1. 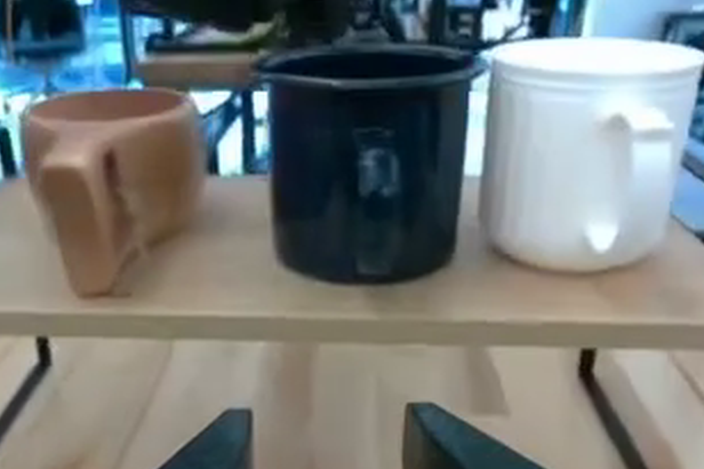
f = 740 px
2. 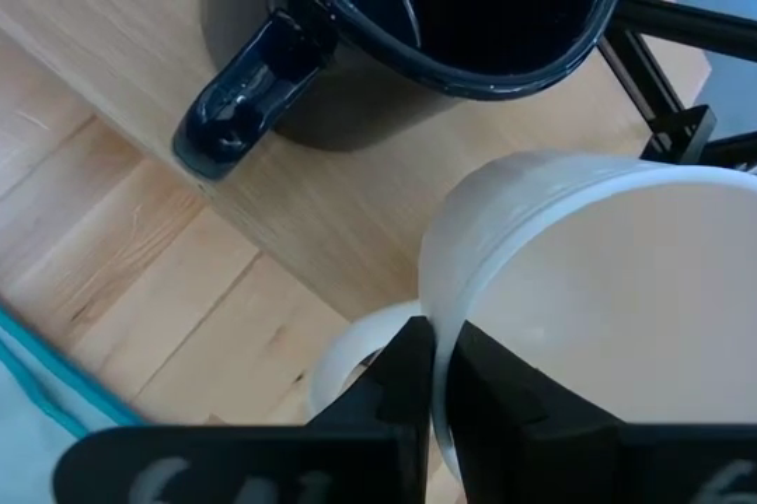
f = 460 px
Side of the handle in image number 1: right.
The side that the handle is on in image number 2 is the left.
